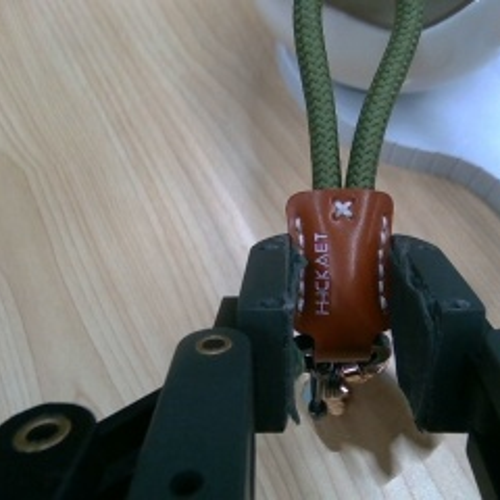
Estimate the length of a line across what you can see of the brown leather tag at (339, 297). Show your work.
Actual size: about 3.7 cm
Opposite edges: (339, 190), (339, 361)
Size in pixels = 361 - 190 = 171 px
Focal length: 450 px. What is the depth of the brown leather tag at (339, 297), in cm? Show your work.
Distance = focal length * actual size / size in pixels = 450 * 3.7 / 171 = 9.7 cm
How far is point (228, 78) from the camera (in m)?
0.24
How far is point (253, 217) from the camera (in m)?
0.20
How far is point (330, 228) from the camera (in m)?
0.10
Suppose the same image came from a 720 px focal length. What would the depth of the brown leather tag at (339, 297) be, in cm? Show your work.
Distance = focal length * actual size / size in pixels = 720 * 3.7 / 171 = 15.6 cm
